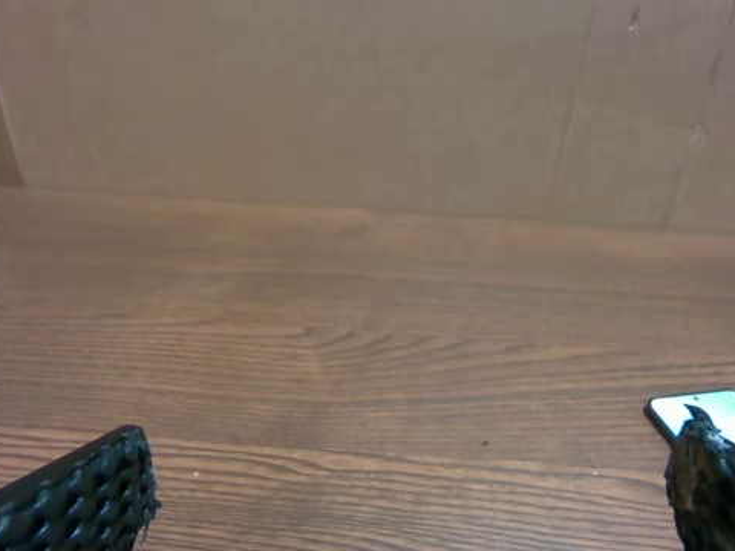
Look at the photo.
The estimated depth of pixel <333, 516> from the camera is 0.265m.
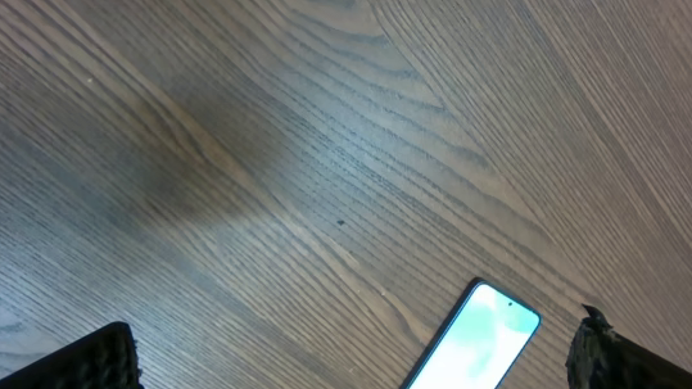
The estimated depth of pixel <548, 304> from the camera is 0.355m.
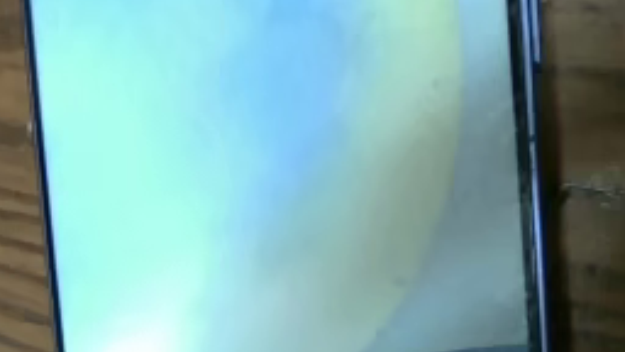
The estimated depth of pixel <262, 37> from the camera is 0.106m.
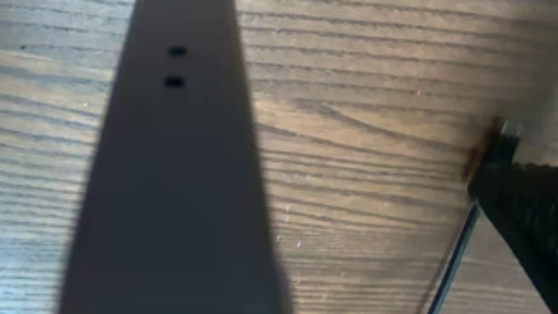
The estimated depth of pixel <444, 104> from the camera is 0.301m.
